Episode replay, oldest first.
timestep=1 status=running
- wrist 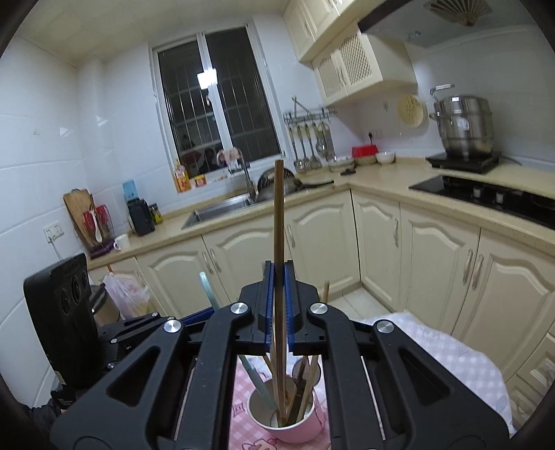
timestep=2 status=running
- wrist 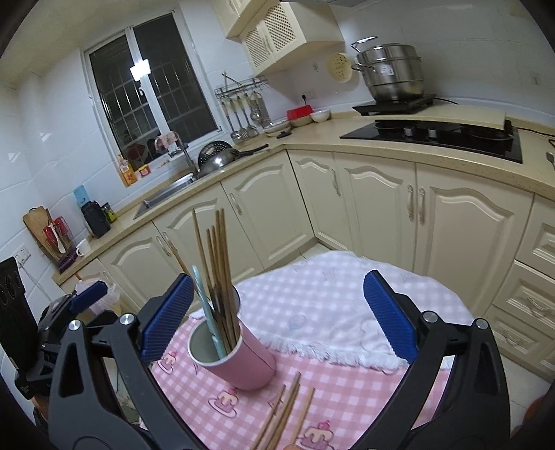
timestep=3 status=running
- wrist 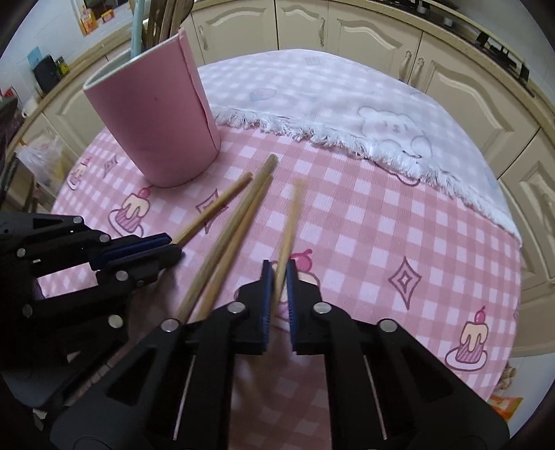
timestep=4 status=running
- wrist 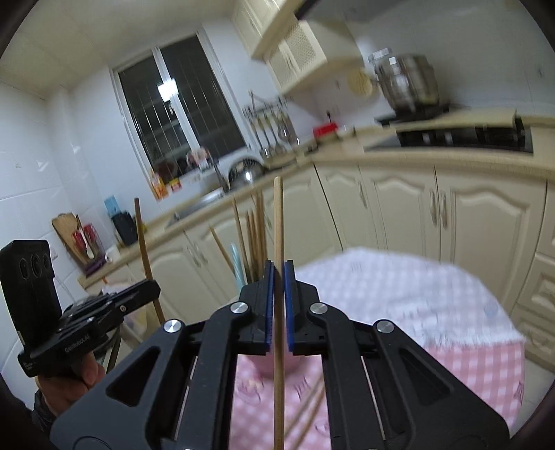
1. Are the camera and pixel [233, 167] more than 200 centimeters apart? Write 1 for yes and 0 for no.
0
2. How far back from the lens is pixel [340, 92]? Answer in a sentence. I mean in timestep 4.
Pixel [340, 92] has a depth from the camera of 145 centimeters.
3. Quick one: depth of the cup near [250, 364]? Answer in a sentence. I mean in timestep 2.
From the lens, the cup near [250, 364] is about 21 centimeters away.
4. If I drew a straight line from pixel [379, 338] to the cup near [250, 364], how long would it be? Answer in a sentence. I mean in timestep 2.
A string stretched from pixel [379, 338] to the cup near [250, 364] would measure 18 centimeters.
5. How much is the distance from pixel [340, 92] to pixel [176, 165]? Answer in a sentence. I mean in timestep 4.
Pixel [340, 92] and pixel [176, 165] are 146 centimeters apart.
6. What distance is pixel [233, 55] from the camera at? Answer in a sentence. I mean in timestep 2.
Seen from the camera, pixel [233, 55] lies at a depth of 139 centimeters.
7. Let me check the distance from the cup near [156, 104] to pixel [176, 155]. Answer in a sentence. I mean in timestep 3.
In the real scene, the cup near [156, 104] and pixel [176, 155] are separated by 5 centimeters, point to point.
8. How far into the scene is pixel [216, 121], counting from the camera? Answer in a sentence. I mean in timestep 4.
Along the camera's viewing axis, pixel [216, 121] is 165 centimeters out.
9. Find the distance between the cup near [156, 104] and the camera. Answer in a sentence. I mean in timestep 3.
The range from the camera to the cup near [156, 104] is 10 centimeters.
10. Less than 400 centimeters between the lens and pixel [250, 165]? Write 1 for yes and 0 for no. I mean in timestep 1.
1
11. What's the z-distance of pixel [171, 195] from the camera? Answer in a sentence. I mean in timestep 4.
Pixel [171, 195] appears at a camera distance of 157 centimeters.
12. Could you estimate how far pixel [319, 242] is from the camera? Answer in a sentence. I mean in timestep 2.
As far as I can tell, pixel [319, 242] is 158 centimeters from the camera.
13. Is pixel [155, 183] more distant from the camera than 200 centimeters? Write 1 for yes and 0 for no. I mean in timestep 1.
0
